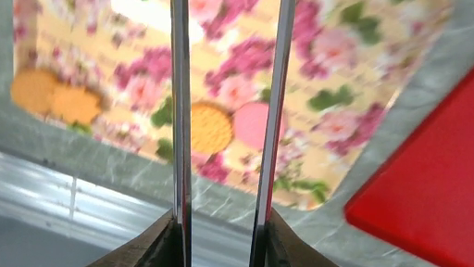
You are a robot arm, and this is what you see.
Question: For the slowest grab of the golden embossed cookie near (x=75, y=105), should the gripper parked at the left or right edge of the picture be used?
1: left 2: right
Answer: 2: right

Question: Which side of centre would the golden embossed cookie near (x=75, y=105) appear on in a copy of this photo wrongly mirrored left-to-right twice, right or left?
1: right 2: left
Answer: 2: left

